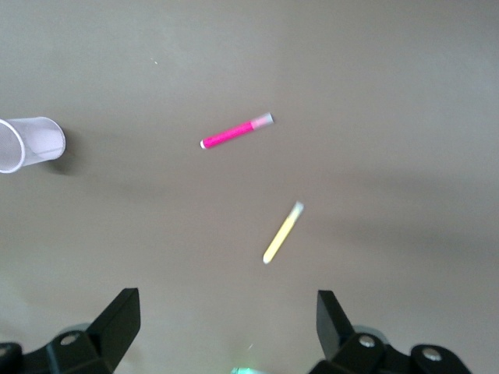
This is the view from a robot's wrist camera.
Question: For the gripper to avoid the magenta pen at (266, 120), is the correct image-space direction down or up?
Answer: down

Question: If the magenta pen at (266, 120) were slid to the yellow pen at (297, 209), which way would it move in the image, down or up?
Answer: down

Question: From the camera's view, is my hand to the left of the magenta pen at (266, 120)? Answer yes or no.
Answer: Yes.

Question: Which way should the gripper move sideways to get away from the yellow pen at (297, 209), left or right?
Answer: left

